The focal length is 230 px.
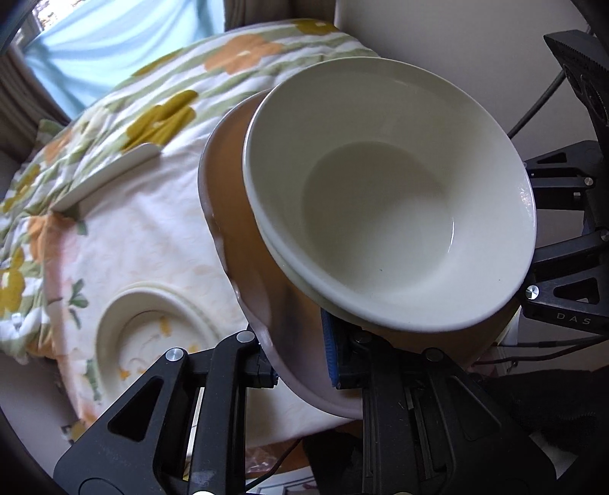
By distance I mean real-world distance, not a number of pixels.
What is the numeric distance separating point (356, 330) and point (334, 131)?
0.096m

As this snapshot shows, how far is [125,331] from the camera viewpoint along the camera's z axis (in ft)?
0.652

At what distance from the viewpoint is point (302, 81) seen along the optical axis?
9.1cm

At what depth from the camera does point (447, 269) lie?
96mm

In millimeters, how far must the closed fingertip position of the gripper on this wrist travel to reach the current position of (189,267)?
186

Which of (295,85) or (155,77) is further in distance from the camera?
(155,77)

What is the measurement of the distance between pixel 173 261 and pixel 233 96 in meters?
0.574

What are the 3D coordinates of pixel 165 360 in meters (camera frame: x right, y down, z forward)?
(-0.048, 0.044, 0.062)

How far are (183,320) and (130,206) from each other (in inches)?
8.01

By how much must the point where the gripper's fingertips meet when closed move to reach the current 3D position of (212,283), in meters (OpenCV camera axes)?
(-0.106, 0.022, 0.119)

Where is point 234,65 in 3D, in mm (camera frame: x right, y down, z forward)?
(-257, -617, 665)

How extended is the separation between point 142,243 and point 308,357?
0.291m

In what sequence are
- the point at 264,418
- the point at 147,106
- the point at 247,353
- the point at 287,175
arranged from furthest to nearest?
the point at 147,106 → the point at 264,418 → the point at 287,175 → the point at 247,353

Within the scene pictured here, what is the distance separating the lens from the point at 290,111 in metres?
0.095

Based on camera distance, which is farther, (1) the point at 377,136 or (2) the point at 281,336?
(1) the point at 377,136

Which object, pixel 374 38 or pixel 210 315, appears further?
pixel 374 38

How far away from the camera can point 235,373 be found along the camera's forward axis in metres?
0.060

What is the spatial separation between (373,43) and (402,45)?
0.188 meters

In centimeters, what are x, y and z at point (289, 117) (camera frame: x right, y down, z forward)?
(-0.7, -5.2, 9.6)

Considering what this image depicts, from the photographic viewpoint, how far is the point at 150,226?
10.71 inches

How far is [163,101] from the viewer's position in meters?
0.606

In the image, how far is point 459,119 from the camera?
9.1 cm

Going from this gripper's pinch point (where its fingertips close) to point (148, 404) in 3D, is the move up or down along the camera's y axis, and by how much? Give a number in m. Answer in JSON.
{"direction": "down", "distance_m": 0.020}

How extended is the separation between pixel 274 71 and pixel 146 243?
69.4 cm

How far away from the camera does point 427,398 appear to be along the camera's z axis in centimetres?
5.1

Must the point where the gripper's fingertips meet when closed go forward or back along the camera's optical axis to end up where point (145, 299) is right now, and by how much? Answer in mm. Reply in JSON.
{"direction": "forward", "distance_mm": 67}

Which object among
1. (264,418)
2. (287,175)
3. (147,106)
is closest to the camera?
(287,175)
